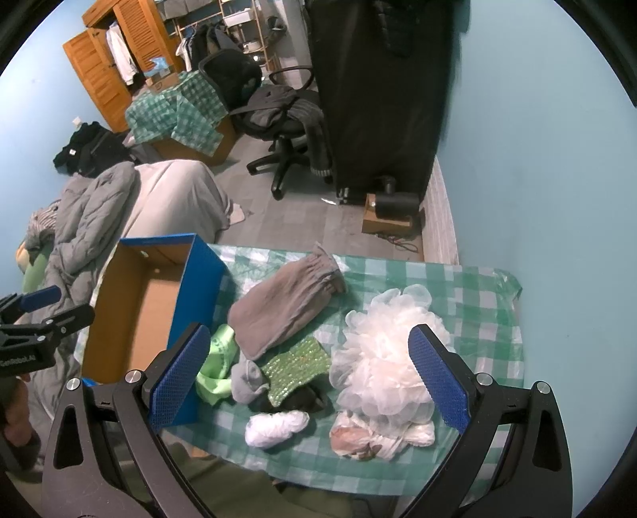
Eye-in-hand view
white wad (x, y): (x=275, y=426)
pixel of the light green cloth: (x=217, y=363)
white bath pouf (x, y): (x=382, y=354)
